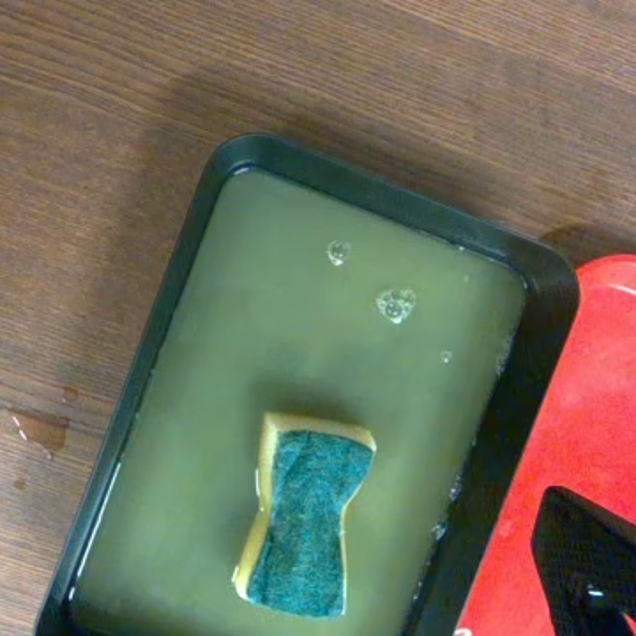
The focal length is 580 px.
Which side would I find the sponge seen at <315, 451> on relative to my fingers, left or right?
A. left
B. right
-> B
Tell me how much farther the gripper must advance to line up with the sponge seen at <315, 451>.
A. 329 mm
B. 31 mm
C. 68 mm
D. 150 mm
-> D
